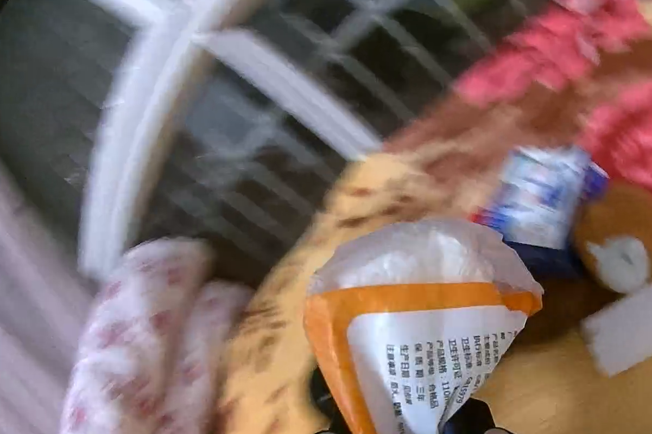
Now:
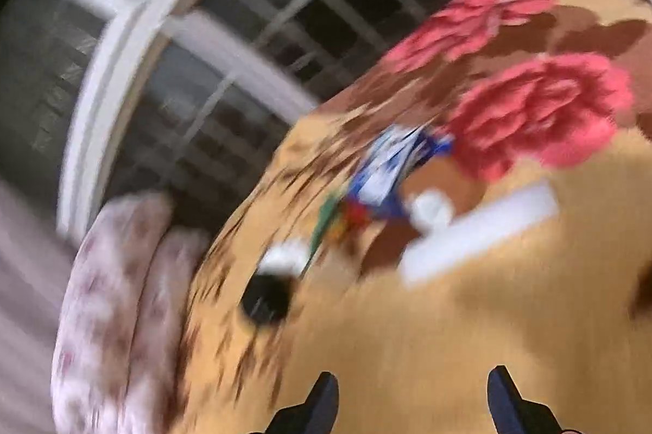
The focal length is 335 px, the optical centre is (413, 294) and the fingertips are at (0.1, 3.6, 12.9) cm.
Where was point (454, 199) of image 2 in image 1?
[648, 247]
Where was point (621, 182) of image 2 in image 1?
out of view
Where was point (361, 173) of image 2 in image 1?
[497, 213]
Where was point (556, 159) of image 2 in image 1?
out of view
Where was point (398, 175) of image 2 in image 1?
[565, 216]
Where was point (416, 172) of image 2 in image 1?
[590, 209]
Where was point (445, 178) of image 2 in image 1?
[637, 217]
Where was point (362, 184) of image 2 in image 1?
[508, 227]
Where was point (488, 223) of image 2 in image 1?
out of view
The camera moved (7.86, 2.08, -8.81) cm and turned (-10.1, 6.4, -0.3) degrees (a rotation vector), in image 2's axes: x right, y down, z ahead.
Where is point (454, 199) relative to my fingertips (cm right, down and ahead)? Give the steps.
Same point in image 1: (648, 247)
Lens distortion: too large to triangulate
Depth ≈ 23.1 cm
Right of the camera ≈ 3.0 cm
Down from the camera ≈ -6.8 cm
From the fingertips = (right, down, depth) − fingertips = (3.0, -6.8, 23.1) − (0.1, 3.6, 12.9) = (2.9, -10.4, 10.2) cm
Between the fingers? no
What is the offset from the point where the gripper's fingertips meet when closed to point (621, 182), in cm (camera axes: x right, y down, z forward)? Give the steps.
Same point in image 1: out of view, so can't triangulate
Depth ≈ 17.7 cm
Right of the camera ≈ 13.5 cm
Down from the camera ≈ -7.3 cm
From the fingertips = (right, down, depth) − fingertips = (13.5, -7.3, 17.7) − (0.1, 3.6, 12.9) = (13.4, -10.9, 4.8) cm
Between the fingers? no
